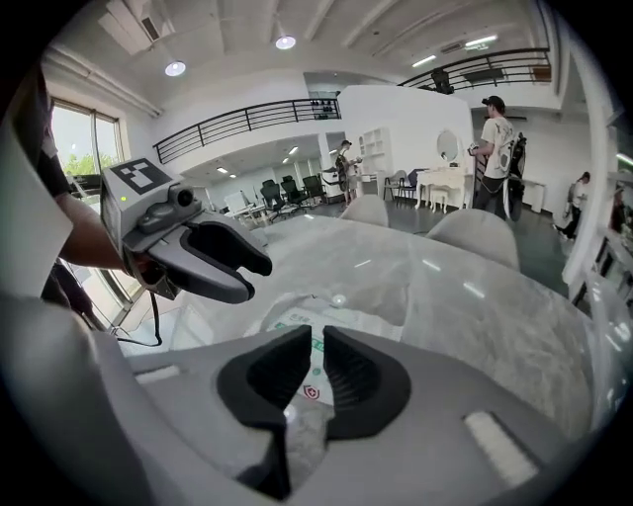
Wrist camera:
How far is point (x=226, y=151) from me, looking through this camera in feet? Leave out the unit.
12.1
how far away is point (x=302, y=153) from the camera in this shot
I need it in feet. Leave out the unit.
17.5
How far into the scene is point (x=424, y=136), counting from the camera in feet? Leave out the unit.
7.6
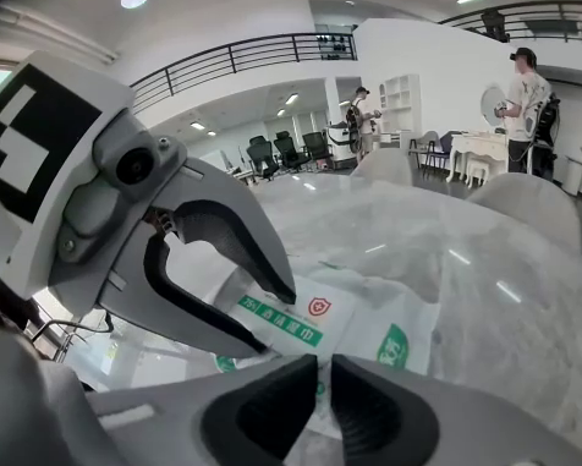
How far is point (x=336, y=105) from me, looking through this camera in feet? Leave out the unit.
14.6
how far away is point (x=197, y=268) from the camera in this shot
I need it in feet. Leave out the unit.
1.1
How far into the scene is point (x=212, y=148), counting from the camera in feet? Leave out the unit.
20.8
